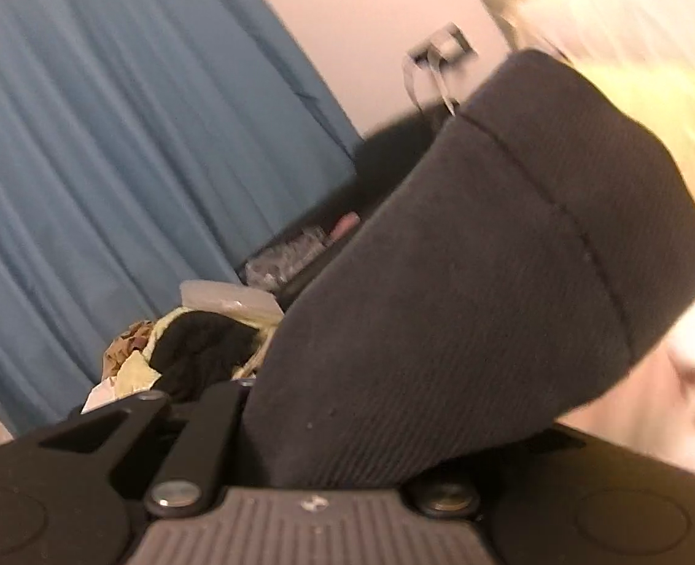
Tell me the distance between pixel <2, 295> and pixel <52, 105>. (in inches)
26.3 inches
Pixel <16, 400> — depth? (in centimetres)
123.5 centimetres
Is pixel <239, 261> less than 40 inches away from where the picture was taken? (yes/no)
No
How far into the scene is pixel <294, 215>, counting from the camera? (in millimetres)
1634 millimetres
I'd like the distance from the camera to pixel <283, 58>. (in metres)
1.534 metres
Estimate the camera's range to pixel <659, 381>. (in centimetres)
22.7 centimetres
